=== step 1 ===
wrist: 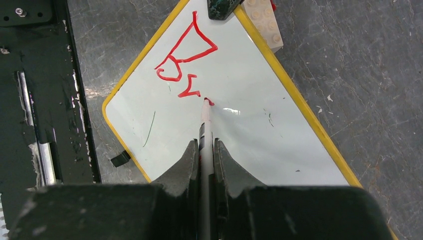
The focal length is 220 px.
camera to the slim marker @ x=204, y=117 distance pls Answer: approx. 17cm
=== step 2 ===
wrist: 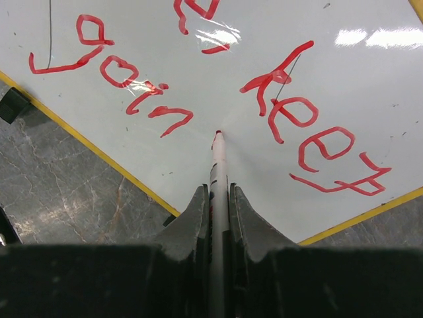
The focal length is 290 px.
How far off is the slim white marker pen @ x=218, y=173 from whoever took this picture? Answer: approx. 16cm
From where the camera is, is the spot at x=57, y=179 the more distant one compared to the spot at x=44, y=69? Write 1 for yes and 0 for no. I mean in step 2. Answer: 1
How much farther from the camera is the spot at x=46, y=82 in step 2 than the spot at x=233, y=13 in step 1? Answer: 4cm
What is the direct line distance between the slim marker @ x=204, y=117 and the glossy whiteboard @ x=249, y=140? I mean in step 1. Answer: approx. 5cm
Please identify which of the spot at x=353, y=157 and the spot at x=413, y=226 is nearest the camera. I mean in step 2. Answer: the spot at x=353, y=157
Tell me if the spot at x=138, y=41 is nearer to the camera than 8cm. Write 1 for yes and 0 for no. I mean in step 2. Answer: 0
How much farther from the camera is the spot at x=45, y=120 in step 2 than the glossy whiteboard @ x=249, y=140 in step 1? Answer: 5cm
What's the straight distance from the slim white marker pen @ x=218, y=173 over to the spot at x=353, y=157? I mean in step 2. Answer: approx. 9cm
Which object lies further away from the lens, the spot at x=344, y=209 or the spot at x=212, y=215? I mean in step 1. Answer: the spot at x=212, y=215
